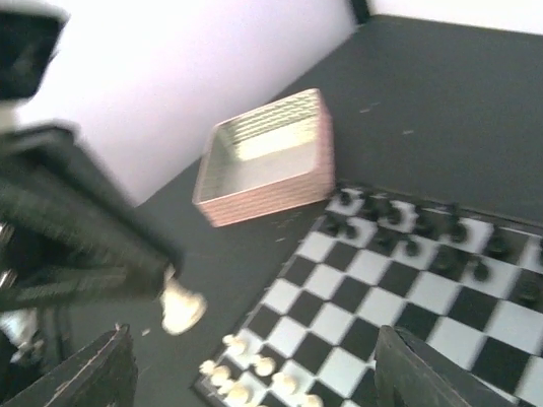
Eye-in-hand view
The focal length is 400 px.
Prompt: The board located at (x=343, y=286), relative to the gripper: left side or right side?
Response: Looks like right.

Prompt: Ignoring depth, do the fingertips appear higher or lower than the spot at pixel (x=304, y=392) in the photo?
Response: In the photo, the fingertips appear higher than the spot at pixel (x=304, y=392).

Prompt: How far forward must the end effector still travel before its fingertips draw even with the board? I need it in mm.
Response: The board is 236 mm ahead.

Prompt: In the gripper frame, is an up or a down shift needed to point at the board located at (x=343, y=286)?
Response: It's down.

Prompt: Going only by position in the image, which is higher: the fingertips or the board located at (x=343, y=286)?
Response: The board located at (x=343, y=286) is higher in the image.

